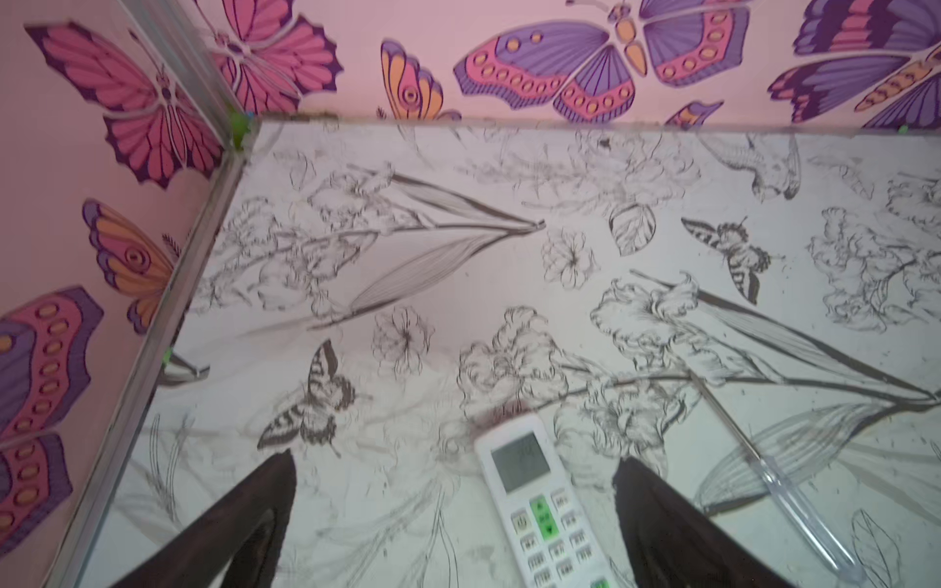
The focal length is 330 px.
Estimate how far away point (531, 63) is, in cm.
37.2
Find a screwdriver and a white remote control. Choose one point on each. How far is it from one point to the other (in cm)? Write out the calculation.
Screwdriver: at (844, 564), depth ≈ 22.3 cm
White remote control: at (557, 550), depth ≈ 21.5 cm
Difference in the image plane ≈ 19.6 cm
Depth difference = 22.3 - 21.5 = 0.8 cm
Straight-line distance = sqrt(difference in the image plane^2 + depth difference^2) = sqrt(19.6^2 + 0.8^2) = 19.6 cm
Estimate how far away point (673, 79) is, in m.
0.378
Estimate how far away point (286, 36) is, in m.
0.358
